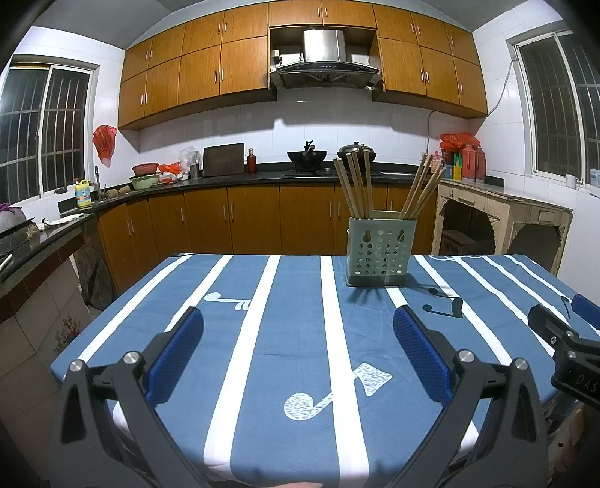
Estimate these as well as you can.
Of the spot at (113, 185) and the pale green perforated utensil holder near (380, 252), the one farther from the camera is the spot at (113, 185).
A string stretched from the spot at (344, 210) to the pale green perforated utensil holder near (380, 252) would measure 1.18 meters.
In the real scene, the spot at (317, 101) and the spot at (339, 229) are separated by 1.21 meters, point to point.
